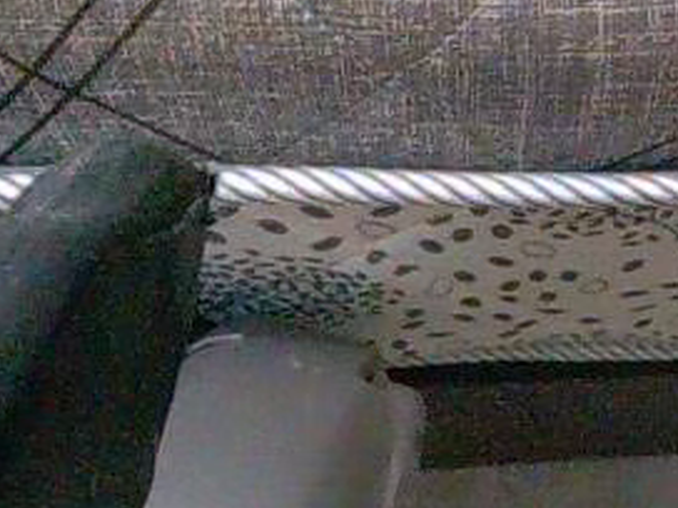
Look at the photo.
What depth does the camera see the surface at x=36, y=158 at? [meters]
The distance between the lens and the surface at x=36, y=158 is 0.231 m.
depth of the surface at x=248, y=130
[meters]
The surface at x=248, y=130 appears at a camera distance of 0.222 m.
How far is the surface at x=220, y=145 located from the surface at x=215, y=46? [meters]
The real-world distance between the surface at x=220, y=145 and the surface at x=215, y=46 is approximately 0.031 m.
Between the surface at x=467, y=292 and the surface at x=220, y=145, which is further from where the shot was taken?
Of the pair the surface at x=220, y=145 and the surface at x=467, y=292, the one farther out is the surface at x=467, y=292.
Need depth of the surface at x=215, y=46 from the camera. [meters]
From the viewpoint of this photo, the surface at x=215, y=46 is 0.201 m away.
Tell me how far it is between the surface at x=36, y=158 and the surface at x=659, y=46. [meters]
The actual distance between the surface at x=36, y=158 and the surface at x=659, y=46 is close to 0.137 m.
